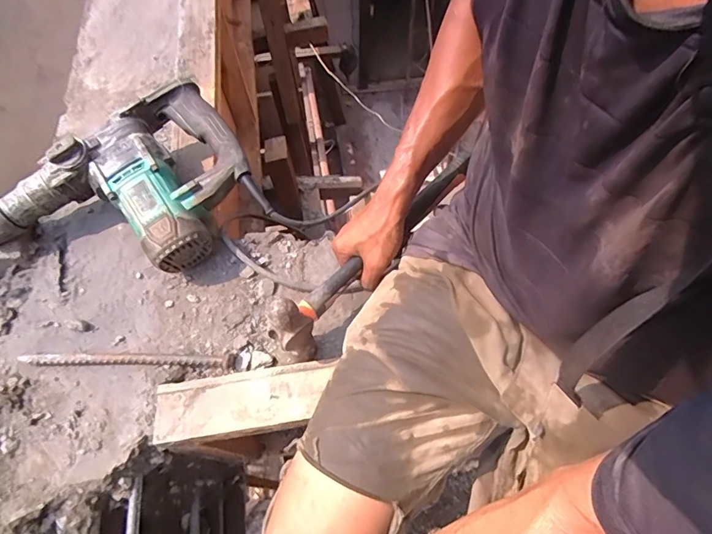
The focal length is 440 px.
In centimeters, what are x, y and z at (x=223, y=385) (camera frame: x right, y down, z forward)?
(-15.9, 14.2, 53.2)

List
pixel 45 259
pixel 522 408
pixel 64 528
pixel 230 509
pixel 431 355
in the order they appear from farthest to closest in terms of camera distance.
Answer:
pixel 230 509 > pixel 45 259 > pixel 64 528 > pixel 431 355 > pixel 522 408

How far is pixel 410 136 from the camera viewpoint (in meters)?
0.486

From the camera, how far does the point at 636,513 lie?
213 mm

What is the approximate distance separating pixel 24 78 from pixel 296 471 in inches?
42.99

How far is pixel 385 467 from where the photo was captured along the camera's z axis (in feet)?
1.349

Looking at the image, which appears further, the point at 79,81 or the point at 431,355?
the point at 79,81

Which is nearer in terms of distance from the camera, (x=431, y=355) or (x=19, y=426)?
(x=431, y=355)

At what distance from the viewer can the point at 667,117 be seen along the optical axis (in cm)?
19.5

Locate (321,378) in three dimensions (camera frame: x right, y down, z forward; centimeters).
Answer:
(-4.1, 13.4, 53.3)

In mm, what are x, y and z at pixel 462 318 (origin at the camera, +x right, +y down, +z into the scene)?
(103, 50, 431)

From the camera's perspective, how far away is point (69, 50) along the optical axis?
1107 mm

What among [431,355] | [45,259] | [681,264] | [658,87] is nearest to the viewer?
[658,87]

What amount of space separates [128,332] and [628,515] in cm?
56.7

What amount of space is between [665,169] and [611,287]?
0.273 feet

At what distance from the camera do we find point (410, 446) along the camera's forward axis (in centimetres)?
41.8

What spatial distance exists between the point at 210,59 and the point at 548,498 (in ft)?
2.721

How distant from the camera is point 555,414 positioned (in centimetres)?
38.7

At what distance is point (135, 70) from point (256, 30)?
726mm

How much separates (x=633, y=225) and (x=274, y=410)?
1.371ft

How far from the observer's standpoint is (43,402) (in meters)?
0.540

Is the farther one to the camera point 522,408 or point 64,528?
point 64,528

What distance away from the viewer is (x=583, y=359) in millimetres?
294
